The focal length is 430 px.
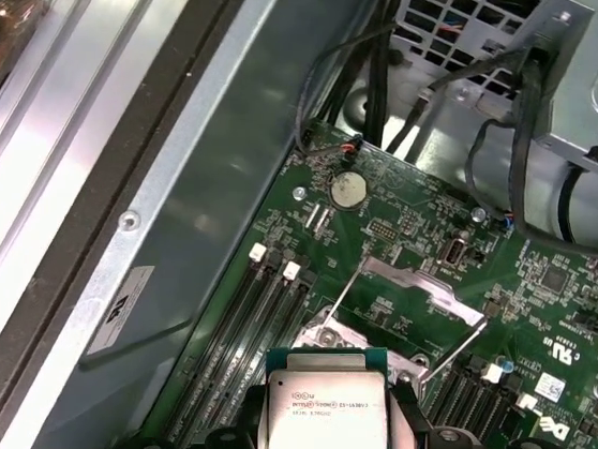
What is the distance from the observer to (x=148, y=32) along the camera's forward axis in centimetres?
28.5

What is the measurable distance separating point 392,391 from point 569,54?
14.5 cm

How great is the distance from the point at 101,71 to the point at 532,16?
0.843ft

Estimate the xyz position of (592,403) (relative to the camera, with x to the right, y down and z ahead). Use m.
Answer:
(0.156, 0.095, 0.225)

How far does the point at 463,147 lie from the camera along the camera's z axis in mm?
255

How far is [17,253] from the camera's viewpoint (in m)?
0.28

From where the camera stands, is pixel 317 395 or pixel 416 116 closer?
pixel 317 395

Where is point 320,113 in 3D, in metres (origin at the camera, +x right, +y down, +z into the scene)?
(0.013, -0.068, 0.259)

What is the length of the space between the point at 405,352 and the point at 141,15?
275mm

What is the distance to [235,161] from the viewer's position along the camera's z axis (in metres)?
0.17

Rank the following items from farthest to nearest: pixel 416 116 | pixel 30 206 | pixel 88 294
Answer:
1. pixel 30 206
2. pixel 416 116
3. pixel 88 294

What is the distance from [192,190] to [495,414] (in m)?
0.20

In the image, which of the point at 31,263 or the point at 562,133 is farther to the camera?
the point at 31,263

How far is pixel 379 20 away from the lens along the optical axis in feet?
0.80

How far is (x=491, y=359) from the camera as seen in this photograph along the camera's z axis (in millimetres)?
230

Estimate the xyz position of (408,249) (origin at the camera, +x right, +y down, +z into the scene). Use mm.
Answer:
(61, 14, 238)

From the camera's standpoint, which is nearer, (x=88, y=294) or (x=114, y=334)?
(x=88, y=294)

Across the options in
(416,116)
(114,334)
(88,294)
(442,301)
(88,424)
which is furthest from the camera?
(416,116)

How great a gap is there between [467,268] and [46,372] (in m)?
0.21

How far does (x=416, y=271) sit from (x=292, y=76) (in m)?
0.12

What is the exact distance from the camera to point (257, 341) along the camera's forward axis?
235 millimetres

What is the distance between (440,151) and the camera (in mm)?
255

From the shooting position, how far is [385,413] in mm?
152
